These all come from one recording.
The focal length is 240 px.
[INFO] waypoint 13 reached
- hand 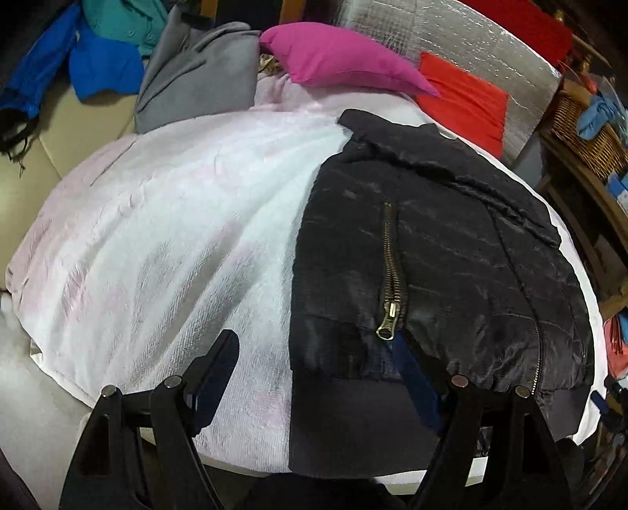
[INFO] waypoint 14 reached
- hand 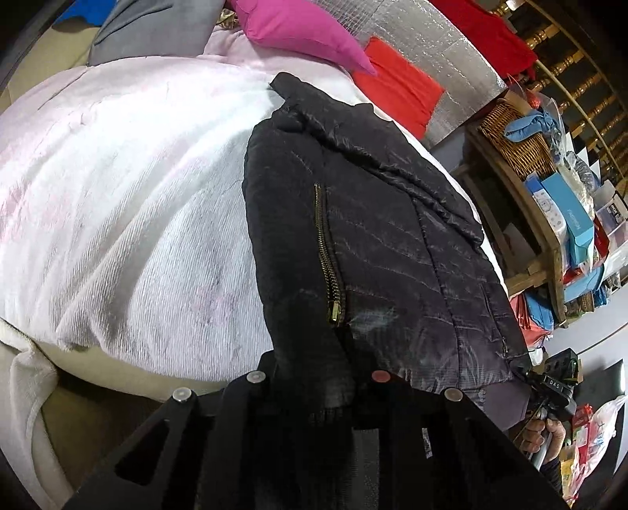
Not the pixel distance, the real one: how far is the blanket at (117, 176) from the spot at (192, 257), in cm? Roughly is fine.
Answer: The blanket at (117, 176) and the spot at (192, 257) are 10 cm apart.
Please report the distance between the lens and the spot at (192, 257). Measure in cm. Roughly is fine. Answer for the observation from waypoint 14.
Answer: The spot at (192, 257) is at a depth of 14 cm.
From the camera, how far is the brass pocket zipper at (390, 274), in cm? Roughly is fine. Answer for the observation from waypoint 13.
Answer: The brass pocket zipper at (390, 274) appears at a camera distance of 17 cm.
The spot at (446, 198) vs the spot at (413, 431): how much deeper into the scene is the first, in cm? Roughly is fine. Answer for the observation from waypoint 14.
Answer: The difference in camera distance, the spot at (446, 198) minus the spot at (413, 431), is 31 cm.
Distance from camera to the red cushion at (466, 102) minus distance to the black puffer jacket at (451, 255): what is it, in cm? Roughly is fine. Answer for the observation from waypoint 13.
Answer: Compared with the black puffer jacket at (451, 255), the red cushion at (466, 102) is farther from the lens by 38 cm.
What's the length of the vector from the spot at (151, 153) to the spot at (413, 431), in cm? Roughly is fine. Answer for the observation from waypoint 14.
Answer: The distance of the spot at (151, 153) from the spot at (413, 431) is about 24 cm.
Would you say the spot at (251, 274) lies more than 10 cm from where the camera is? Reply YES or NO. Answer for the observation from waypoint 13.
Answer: YES
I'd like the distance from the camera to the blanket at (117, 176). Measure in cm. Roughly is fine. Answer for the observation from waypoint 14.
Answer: The distance between the camera and the blanket at (117, 176) comes out to 13 cm.
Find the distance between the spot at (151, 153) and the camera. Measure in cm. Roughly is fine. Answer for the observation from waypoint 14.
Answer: Measured from the camera, the spot at (151, 153) is 15 cm away.
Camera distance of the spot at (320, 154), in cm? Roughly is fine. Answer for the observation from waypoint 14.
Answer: The estimated depth of the spot at (320, 154) from the camera is 23 cm.
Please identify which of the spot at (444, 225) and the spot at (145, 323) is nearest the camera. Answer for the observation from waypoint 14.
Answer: Comparing the spot at (444, 225) with the spot at (145, 323), the nearer to the camera is the spot at (145, 323).
